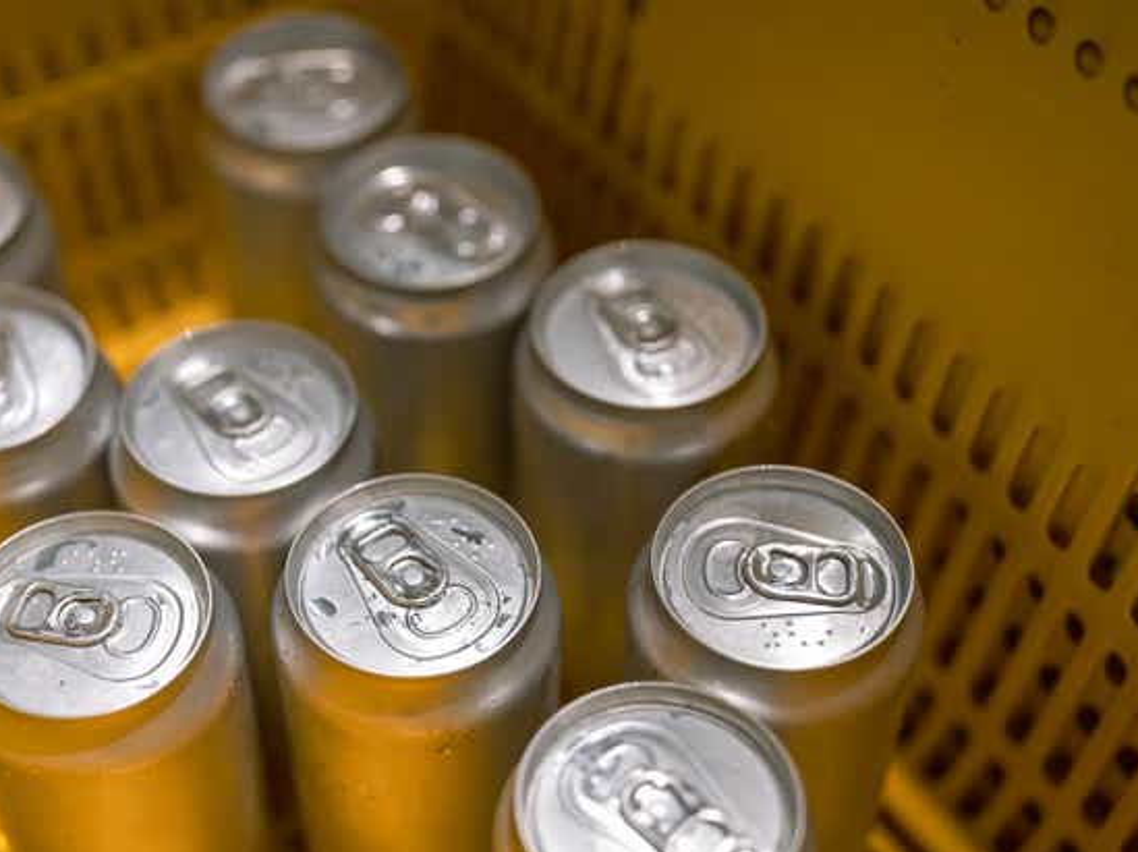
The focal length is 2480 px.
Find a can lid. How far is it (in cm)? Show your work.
Position in the image: (660, 809)
Endpoints: (515, 776), (803, 842)
Apparent size = sqrt((803 - 515)^2 + (842 - 776)^2) = 295 px
Real size: about 5.6 cm
Distance from the camera = focal length * real size / apparent size = 2480 * 5.6 / 295 = 47.1 cm
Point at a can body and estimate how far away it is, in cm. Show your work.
Position in the image: (243, 467)
Endpoints: (231, 322), (280, 803)
Apparent size = sqrt((280 - 231)^2 + (803 - 322)^2) = 483 px
Real size: about 10.6 cm
Distance from the camera = focal length * real size / apparent size = 2480 * 10.6 / 483 = 54.4 cm
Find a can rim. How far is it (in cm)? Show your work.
Position in the image: (676, 699)
Endpoints: (521, 759), (809, 821)
Apparent size = sqrt((809 - 521)^2 + (821 - 759)^2) = 295 px
Real size: about 5.7 cm
Distance from the camera = focal length * real size / apparent size = 2480 * 5.7 / 295 = 47.9 cm
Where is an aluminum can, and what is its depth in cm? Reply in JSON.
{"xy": [790, 633], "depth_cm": 49.7}
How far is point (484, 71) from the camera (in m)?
0.673
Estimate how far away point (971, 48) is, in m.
0.510
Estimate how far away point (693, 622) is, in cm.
49.9
